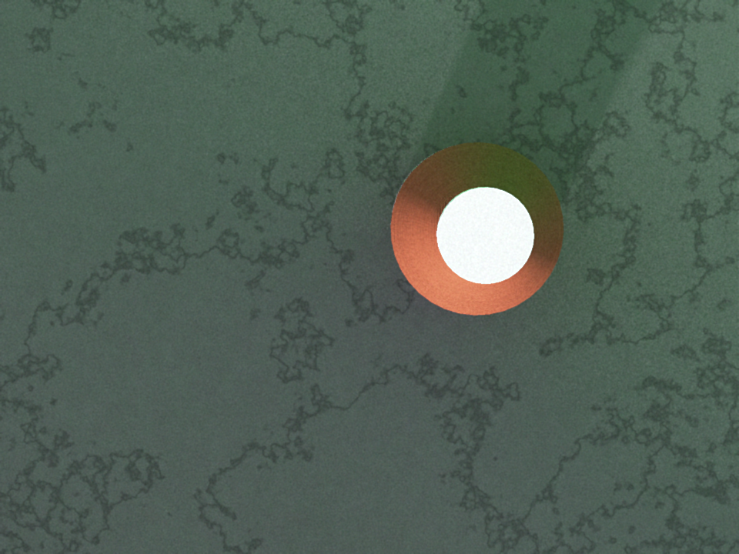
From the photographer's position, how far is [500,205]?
823 mm

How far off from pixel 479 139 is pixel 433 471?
13.4 cm

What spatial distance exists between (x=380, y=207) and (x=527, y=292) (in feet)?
0.51

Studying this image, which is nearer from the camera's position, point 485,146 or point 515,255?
point 515,255

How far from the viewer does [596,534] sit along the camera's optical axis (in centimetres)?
105.8

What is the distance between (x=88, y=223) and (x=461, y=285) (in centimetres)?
22.2

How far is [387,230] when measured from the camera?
105.4 cm

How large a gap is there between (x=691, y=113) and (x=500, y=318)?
0.11m

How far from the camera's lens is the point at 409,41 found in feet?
3.45

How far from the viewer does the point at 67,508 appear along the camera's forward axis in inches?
41.76

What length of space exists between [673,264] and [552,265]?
15.2cm

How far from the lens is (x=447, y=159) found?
0.91 meters

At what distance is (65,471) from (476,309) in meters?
0.23

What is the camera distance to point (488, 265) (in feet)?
2.70

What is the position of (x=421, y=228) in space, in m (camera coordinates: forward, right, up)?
(0.887, 0.017, 0.016)

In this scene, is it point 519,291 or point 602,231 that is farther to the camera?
point 602,231

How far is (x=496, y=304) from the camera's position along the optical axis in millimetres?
907

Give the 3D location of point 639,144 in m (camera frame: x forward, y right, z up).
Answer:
(1.052, 0.107, 0.053)

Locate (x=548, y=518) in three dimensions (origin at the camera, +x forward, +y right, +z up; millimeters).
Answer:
(1058, 72, -97)

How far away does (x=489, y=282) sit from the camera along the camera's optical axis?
32.43 inches

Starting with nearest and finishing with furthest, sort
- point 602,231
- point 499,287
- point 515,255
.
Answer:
point 515,255, point 499,287, point 602,231

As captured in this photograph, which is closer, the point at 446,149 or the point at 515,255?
the point at 515,255

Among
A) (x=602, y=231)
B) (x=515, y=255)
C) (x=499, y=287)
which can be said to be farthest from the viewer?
(x=602, y=231)
